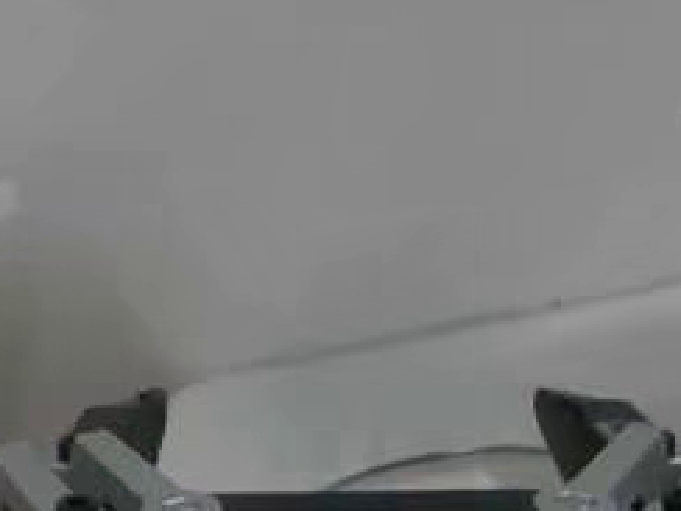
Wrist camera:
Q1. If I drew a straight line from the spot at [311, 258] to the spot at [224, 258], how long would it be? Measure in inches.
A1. 2.8 inches

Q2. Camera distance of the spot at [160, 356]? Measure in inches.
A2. 30.8 inches

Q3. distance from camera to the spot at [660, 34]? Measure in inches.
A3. 26.8 inches

